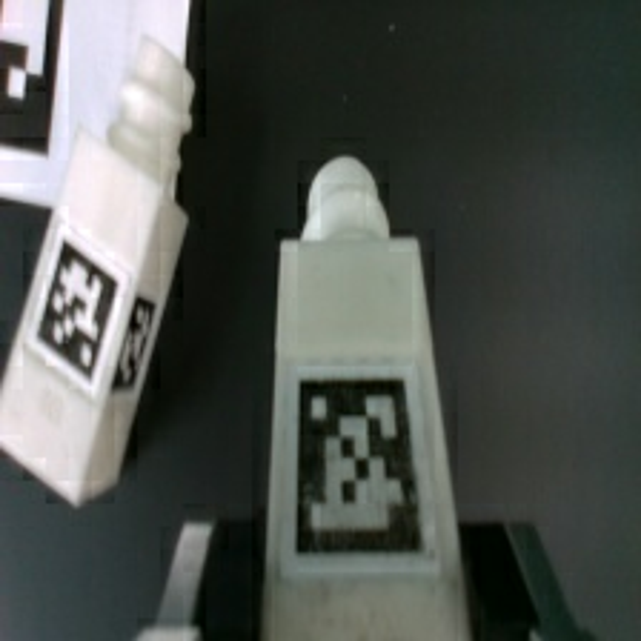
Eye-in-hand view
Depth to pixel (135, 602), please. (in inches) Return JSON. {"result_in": 6.7}
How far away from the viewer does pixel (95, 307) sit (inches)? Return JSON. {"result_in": 5.6}
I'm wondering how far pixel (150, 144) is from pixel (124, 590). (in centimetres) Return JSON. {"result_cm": 9.4}
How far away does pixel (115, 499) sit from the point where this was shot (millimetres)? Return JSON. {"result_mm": 171}
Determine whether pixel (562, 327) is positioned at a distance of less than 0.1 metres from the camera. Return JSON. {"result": false}
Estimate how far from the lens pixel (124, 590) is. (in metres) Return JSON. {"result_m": 0.170}
